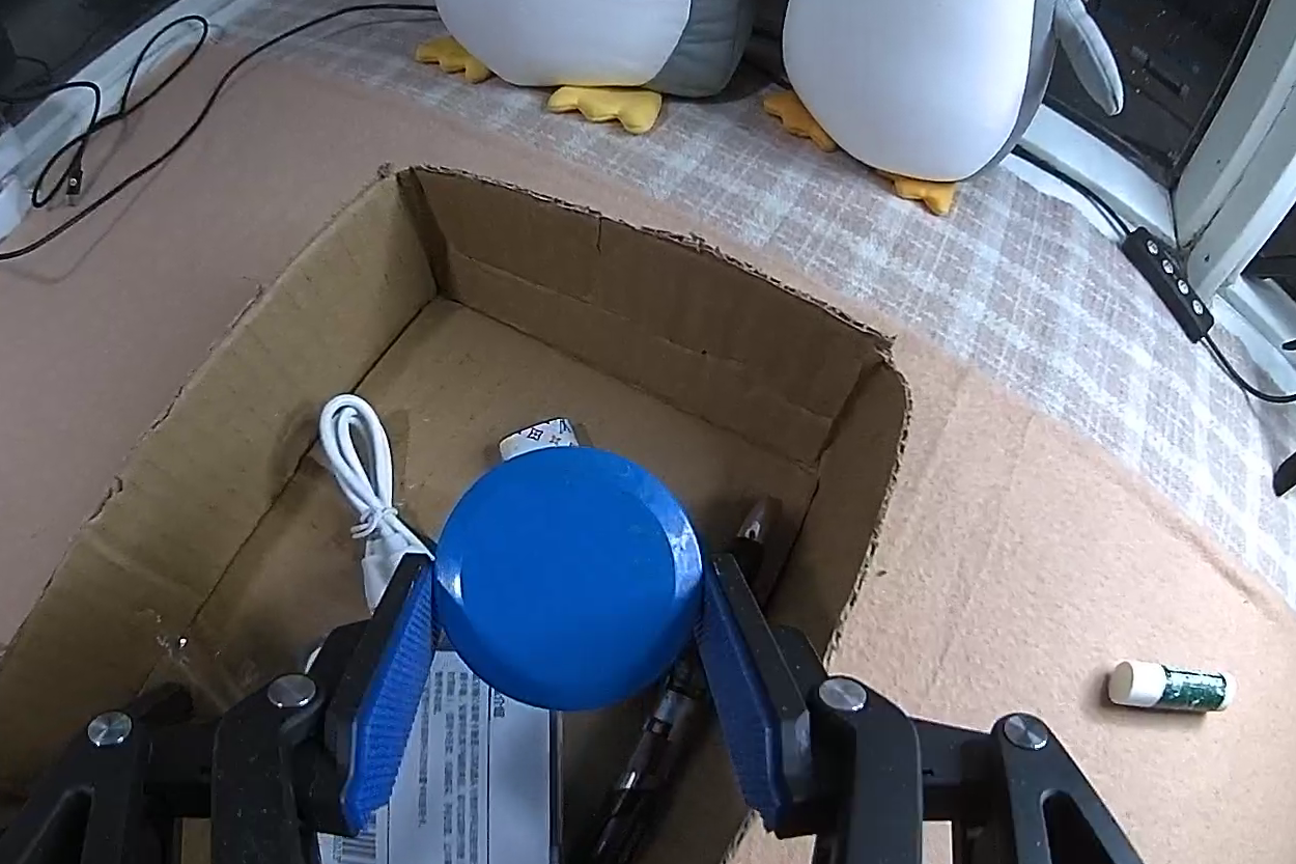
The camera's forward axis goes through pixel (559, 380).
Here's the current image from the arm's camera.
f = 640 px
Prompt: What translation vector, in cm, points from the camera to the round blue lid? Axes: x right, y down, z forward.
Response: [0.0, 2.8, 11.1]

